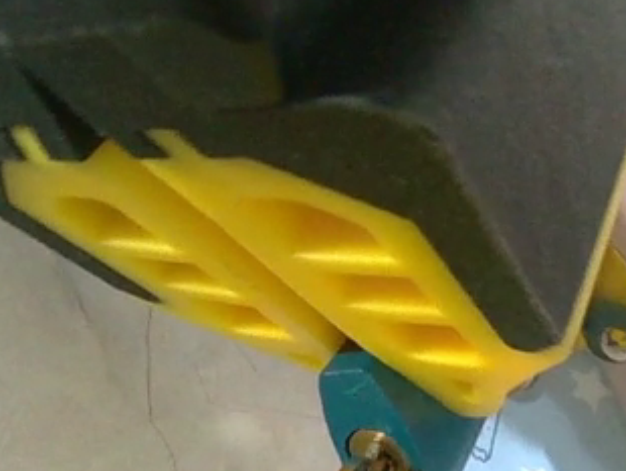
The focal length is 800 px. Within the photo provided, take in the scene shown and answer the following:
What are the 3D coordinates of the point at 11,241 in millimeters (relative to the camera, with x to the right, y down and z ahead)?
(-53, 1, 141)

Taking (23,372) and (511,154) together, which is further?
(23,372)

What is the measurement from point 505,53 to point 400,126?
12 mm

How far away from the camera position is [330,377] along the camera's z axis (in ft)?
0.284

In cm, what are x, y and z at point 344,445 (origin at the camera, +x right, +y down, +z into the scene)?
(0.4, 2.5, 9.3)

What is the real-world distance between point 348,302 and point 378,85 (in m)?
0.026

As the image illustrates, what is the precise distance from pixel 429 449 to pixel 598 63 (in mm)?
45

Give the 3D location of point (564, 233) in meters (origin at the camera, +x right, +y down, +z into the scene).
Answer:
(0.021, 0.000, 0.065)

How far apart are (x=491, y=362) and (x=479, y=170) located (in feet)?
0.084

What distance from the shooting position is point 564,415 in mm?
118

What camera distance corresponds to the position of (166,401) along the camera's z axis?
144mm

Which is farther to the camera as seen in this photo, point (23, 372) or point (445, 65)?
point (23, 372)

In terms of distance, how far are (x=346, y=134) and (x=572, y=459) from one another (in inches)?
3.54

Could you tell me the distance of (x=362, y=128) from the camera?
0.154 ft

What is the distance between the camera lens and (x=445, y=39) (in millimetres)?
50

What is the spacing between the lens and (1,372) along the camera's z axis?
0.433 feet

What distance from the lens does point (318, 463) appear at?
6.11 inches

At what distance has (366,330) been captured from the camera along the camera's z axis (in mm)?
73

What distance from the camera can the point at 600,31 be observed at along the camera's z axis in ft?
0.222

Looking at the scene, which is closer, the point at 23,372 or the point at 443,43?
the point at 443,43

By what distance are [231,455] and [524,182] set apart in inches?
4.12
